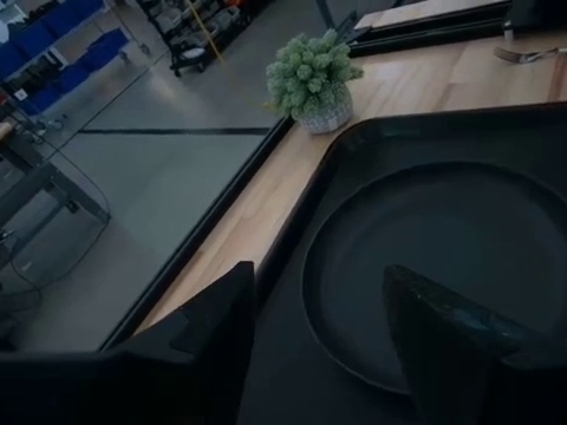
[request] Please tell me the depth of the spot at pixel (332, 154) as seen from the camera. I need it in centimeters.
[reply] 56.2 cm.
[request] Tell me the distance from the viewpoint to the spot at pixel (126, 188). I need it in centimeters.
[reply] 313.0 cm.
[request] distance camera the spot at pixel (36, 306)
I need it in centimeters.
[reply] 252.9 cm.
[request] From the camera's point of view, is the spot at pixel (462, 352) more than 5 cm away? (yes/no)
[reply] Yes.
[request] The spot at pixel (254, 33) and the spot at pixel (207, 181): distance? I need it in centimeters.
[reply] 253.0 cm.
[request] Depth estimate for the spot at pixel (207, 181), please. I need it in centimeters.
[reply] 263.1 cm.
